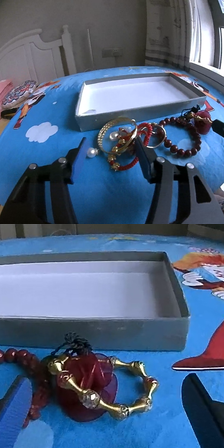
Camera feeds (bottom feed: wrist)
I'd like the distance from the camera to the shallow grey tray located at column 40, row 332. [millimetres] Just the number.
205
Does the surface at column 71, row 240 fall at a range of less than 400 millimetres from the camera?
No
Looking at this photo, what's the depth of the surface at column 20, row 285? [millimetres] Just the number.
320
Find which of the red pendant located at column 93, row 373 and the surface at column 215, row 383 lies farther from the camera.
surface at column 215, row 383
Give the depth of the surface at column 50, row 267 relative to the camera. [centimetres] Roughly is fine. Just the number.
35
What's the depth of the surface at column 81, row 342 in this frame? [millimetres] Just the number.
176
